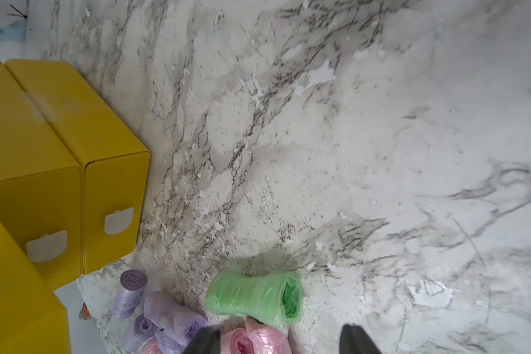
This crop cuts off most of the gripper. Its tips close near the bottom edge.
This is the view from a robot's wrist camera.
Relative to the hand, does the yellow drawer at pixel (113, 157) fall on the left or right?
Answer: From what I can see, left.
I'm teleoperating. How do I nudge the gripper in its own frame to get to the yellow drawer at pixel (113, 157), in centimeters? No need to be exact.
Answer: The hand-frame displacement from the fingertips to the yellow drawer at pixel (113, 157) is 17 cm left, 2 cm down and 22 cm forward.
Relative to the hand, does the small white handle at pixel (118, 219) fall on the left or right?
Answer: From what I can see, left.
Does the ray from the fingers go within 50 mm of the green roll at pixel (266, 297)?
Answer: nope
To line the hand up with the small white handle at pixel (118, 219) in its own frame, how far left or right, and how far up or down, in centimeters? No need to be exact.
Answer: It's 20 cm left and 11 cm down in the gripper's frame.
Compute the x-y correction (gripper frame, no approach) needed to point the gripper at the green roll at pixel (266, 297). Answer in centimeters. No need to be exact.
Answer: To line the gripper up with the green roll at pixel (266, 297) in its own frame, it should move 1 cm left and 9 cm down.
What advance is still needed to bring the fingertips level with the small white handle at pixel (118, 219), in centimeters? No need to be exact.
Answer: It's 23 cm.
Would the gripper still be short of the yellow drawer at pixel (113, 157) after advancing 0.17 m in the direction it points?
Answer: yep
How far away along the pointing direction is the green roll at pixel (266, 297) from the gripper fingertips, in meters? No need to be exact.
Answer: Roughly 0.10 m.
